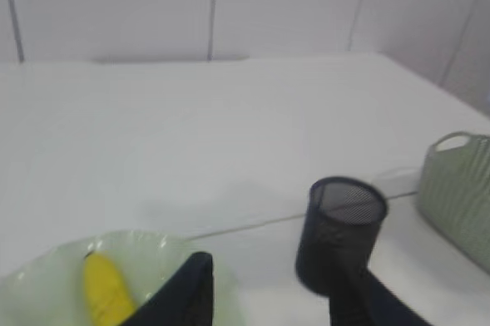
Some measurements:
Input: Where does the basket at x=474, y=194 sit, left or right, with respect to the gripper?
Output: right
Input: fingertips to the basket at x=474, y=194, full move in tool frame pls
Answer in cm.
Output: right by 23.9 centimetres; down by 12.4 centimetres; forward by 34.0 centimetres
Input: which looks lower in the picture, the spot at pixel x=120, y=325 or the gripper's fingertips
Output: the spot at pixel x=120, y=325
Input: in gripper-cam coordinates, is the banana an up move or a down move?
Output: down
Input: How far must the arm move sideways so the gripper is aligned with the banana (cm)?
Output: left by 13.9 centimetres
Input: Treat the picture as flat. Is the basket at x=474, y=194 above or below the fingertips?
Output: above
